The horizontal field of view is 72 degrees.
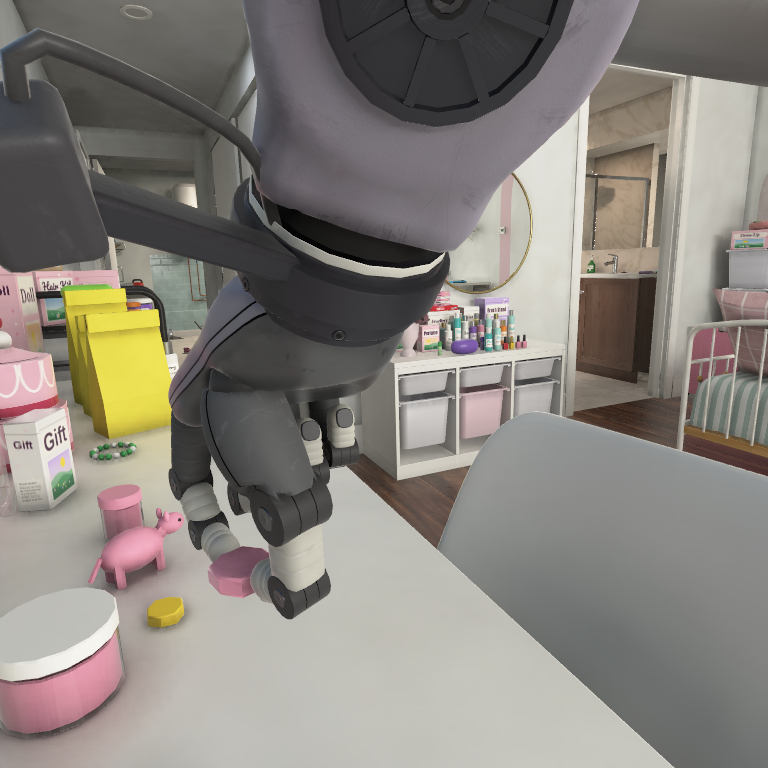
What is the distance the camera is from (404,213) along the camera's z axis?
0.12 meters

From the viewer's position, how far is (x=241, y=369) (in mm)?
166

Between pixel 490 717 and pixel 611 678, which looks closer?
pixel 490 717

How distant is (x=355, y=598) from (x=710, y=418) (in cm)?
227.1

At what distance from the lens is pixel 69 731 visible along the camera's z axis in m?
0.30

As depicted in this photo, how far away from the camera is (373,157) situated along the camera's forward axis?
0.11 m

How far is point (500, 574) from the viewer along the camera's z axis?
589mm

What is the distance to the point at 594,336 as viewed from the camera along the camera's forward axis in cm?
457.7

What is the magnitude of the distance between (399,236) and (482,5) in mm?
49

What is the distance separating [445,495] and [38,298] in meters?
1.67

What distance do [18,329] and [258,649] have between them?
972 millimetres

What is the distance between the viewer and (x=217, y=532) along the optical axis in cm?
23.7

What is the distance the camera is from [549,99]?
10.5cm

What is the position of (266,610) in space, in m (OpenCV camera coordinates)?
(-0.088, 0.169, 0.396)

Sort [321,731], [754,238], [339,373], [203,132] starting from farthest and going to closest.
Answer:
[203,132], [754,238], [321,731], [339,373]

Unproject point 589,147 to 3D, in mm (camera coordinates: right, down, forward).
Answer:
(1929, -2220, 4980)

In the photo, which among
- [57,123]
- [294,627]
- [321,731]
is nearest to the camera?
[57,123]

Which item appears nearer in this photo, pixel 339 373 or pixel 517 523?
pixel 339 373

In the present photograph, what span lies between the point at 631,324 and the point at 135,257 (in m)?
6.84

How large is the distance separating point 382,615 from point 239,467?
26.1cm

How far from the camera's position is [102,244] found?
0.311 ft

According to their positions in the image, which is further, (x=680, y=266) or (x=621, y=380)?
(x=621, y=380)

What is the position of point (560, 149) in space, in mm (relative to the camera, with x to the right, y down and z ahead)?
(1015, -1348, 3050)
